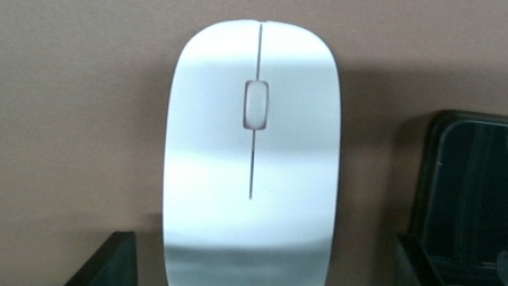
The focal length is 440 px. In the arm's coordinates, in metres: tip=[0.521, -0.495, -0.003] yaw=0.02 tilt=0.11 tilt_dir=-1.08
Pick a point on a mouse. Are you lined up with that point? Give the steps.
Mouse: pixel (253, 140)
Where the gripper would land: (266, 243)
Offset right in the image: about -0.002 m
Offset up in the image: about 0.045 m
Image right, in the arm's axes = (cos(yaw), sin(yaw)) = (cos(0.02), sin(0.02)) = (1.000, 0.020)
Image up, in the arm's axes = (-sin(yaw), cos(yaw)) = (-0.020, 1.000)
Move = offset right * image right + offset up * image up = -0.002 * (1.000, 0.020) + 0.045 * (-0.020, 1.000) = (-0.003, 0.045) m
New position = tip + move = (0.521, -0.495) + (-0.003, 0.045) = (0.518, -0.450) m
Distance to move = sqrt((-0.003)^2 + 0.045^2) = 0.045 m
Lined up (within 0.02 m)? 0.045 >= 0.02, so no
